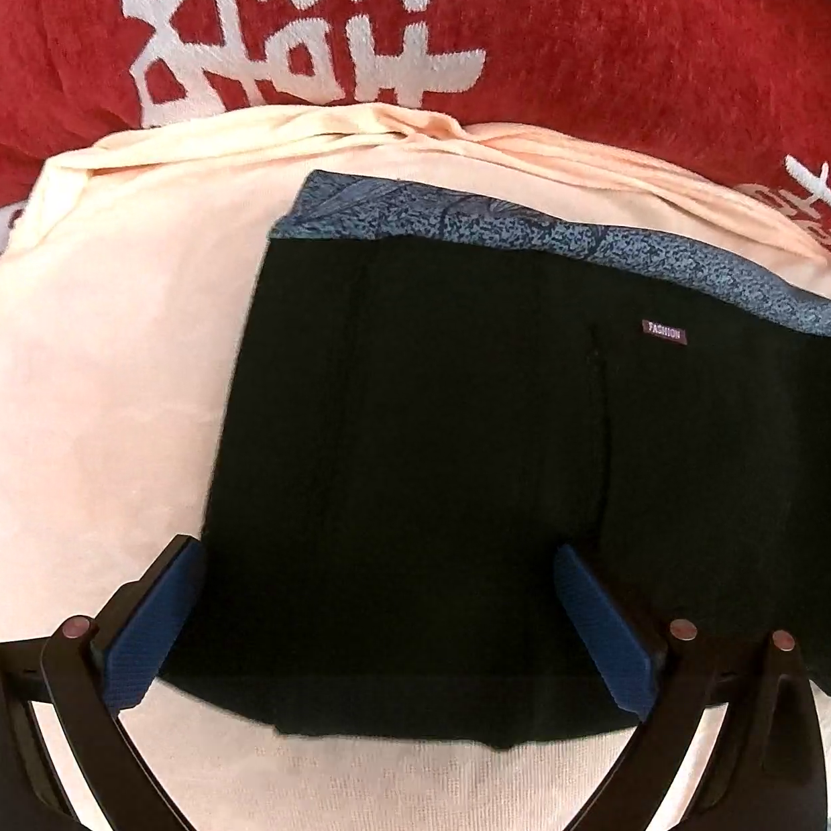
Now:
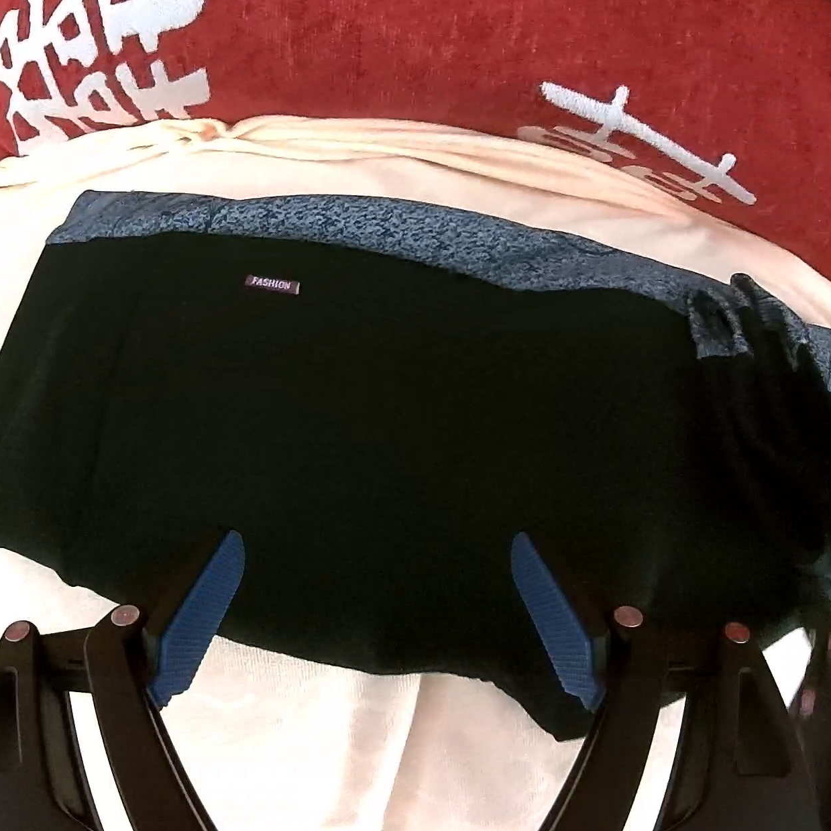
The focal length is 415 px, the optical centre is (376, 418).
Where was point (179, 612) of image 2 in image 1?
on the gripper
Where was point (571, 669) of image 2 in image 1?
on the gripper
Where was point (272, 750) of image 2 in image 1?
out of view
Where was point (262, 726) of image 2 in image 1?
out of view
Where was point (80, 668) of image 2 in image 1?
on the gripper
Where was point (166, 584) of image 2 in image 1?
on the gripper
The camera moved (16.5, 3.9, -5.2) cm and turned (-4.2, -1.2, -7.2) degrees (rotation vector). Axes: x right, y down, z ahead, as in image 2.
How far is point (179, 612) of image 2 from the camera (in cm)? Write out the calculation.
Match in image 1: it moves with the camera, so can't triangulate
Depth ≈ 6.9 cm
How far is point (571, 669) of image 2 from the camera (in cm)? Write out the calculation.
Match in image 1: it moves with the camera, so can't triangulate
Depth ≈ 6.5 cm
